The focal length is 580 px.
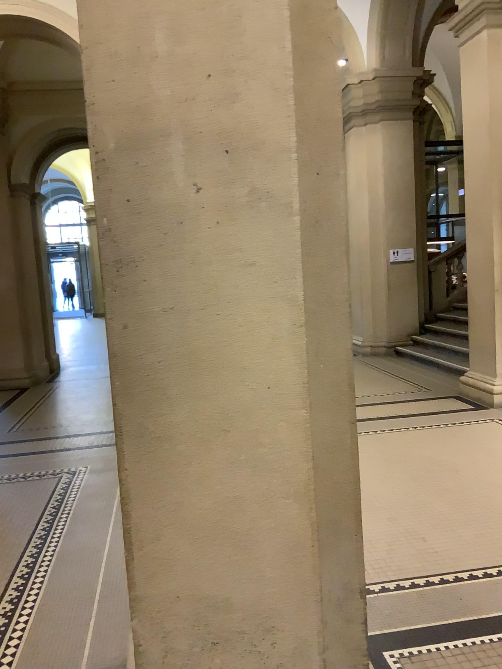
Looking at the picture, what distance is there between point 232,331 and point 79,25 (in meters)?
0.87

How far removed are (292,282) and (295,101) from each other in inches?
20.9

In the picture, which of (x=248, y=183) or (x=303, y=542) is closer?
(x=248, y=183)

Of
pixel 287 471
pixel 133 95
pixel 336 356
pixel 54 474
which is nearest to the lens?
pixel 133 95

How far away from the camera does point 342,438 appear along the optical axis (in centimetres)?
183

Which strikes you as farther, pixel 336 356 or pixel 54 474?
pixel 54 474

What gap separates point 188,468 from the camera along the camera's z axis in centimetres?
160

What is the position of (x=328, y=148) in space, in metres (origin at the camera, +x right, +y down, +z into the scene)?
(0.23, -0.55, 1.73)

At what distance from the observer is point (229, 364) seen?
158 centimetres

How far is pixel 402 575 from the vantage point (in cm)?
300

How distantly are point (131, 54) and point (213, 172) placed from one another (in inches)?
14.0

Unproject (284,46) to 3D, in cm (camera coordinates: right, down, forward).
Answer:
(9, -78, 156)

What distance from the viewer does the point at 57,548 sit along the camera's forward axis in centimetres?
356

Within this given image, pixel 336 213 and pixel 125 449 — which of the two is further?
pixel 336 213

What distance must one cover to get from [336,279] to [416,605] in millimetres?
1821

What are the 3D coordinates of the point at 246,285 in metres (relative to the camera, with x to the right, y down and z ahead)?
(-0.01, -0.13, 1.57)

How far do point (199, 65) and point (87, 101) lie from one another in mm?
301

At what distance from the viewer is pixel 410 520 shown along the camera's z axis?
362cm

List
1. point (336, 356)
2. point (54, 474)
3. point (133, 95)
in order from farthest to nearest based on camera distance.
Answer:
point (54, 474) → point (336, 356) → point (133, 95)

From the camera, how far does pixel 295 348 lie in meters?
1.61

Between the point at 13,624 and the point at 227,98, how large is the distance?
8.49 feet

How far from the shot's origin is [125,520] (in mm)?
1579

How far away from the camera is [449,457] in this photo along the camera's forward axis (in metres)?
4.59
